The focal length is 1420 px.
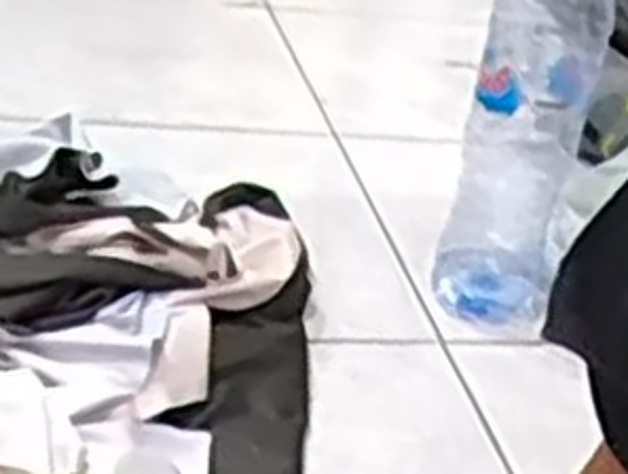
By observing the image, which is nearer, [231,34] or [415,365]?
[415,365]

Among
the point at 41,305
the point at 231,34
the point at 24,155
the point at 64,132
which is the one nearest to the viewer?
the point at 41,305

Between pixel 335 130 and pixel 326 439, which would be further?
pixel 335 130

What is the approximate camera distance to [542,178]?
1.108 m

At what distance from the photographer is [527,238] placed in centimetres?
111.3

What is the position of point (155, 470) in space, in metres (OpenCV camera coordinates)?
(-0.093, 0.137, 0.831)

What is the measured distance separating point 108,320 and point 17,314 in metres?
0.059

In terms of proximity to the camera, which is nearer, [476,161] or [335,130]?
[476,161]

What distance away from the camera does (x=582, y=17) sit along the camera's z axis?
1.037 meters

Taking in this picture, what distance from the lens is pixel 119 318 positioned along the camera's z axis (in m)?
0.941

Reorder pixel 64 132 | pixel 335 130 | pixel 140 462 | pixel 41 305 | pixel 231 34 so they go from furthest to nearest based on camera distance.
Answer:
pixel 231 34 → pixel 335 130 → pixel 64 132 → pixel 41 305 → pixel 140 462

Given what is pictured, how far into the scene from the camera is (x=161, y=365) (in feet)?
2.988

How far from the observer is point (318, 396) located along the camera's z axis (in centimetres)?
94.2

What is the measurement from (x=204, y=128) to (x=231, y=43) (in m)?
0.297

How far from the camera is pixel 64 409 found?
85.4 centimetres

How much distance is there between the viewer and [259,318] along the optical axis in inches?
39.33

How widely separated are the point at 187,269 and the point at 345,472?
0.193 m

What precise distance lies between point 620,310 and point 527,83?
65.8 centimetres

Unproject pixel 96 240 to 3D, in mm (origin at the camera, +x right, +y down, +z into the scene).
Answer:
(-153, 3, 1001)

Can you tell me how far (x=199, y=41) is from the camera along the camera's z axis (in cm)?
160.2

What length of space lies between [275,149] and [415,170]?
5.24 inches

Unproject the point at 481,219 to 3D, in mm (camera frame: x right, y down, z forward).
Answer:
(131, -14, 1112)

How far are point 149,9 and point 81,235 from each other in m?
0.725
